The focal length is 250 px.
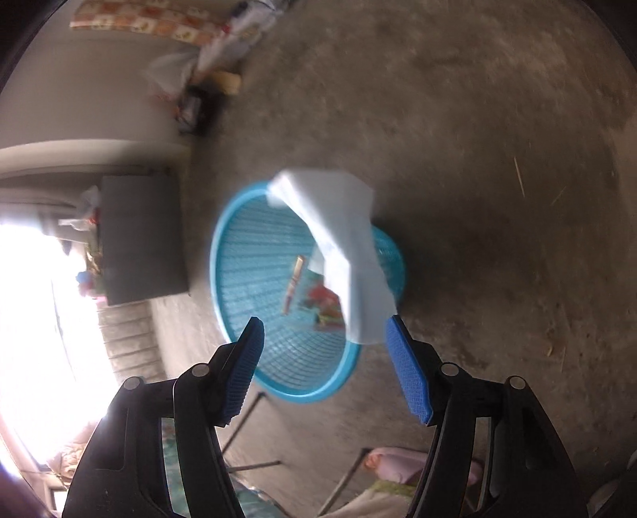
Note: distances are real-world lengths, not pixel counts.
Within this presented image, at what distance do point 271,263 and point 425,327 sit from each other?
265 mm

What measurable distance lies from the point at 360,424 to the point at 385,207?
45.5cm

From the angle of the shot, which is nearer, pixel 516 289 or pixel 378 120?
pixel 516 289

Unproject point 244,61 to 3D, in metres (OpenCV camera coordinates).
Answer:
(-0.283, -0.699, 0.600)

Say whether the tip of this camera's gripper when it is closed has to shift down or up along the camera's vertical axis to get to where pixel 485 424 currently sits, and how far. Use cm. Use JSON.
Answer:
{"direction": "down", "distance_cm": 24.6}

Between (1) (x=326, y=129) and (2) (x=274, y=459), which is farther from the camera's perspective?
(2) (x=274, y=459)

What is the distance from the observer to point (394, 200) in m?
0.366

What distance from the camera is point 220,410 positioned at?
0.187 feet

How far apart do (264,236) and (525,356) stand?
0.437 m

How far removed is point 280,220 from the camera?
33.9 cm

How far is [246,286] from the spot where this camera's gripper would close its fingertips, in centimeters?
25.2

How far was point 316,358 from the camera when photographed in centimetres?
32.2

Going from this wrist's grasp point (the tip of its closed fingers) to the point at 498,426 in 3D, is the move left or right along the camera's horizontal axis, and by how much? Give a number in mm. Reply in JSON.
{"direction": "right", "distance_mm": 52}

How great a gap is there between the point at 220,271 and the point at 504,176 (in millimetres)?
423

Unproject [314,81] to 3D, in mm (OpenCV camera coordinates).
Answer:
(-25, -398, 434)

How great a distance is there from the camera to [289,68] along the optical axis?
474 mm

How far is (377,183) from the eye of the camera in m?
0.380

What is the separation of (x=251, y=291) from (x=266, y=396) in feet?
1.600

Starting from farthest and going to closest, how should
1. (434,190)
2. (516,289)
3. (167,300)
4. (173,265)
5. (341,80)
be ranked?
(167,300) → (173,265) → (341,80) → (434,190) → (516,289)

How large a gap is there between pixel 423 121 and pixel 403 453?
0.621m

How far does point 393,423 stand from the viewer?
40.2cm

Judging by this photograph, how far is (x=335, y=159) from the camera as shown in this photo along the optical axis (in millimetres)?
426

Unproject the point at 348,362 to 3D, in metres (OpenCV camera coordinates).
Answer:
(0.019, 0.083, 0.192)

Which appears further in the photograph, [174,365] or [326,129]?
[174,365]

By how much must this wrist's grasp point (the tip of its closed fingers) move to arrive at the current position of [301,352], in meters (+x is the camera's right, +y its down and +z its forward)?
(-0.036, 0.095, 0.206)

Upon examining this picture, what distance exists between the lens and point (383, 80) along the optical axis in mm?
341

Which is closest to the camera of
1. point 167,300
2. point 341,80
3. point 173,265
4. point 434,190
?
point 434,190
